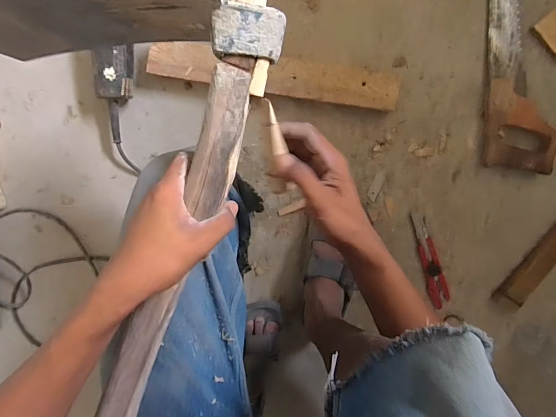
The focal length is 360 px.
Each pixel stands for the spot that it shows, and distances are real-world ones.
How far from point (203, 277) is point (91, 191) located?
39.6cm

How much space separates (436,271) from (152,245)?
0.525m

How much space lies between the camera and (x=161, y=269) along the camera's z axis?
0.991 feet

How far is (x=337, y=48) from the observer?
581 mm

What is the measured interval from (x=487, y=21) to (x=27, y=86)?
2.617 ft

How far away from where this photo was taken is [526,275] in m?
0.633

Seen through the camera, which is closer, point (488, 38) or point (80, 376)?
point (80, 376)

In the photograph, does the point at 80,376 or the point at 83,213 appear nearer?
the point at 80,376

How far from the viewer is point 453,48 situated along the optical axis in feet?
1.845

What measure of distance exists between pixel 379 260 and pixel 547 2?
526 millimetres

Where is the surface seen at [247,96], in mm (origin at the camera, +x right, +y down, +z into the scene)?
(-26, -99, 308)

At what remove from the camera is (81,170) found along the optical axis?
26.08 inches

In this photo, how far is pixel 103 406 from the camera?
1.204ft

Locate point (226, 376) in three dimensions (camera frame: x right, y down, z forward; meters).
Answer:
(-0.052, 0.170, 0.396)

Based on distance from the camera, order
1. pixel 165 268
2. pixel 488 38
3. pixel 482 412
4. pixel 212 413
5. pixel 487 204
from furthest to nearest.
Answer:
pixel 487 204
pixel 488 38
pixel 212 413
pixel 165 268
pixel 482 412

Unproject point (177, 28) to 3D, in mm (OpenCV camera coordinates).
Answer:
(-102, -184, 352)

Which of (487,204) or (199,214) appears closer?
(199,214)

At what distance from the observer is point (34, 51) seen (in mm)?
354

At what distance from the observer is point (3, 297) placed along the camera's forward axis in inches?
28.14

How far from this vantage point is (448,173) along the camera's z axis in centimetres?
61.4

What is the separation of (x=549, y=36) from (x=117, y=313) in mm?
709

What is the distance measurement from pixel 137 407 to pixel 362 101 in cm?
49.5

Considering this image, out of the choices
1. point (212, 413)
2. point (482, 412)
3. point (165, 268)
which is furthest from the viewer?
point (212, 413)
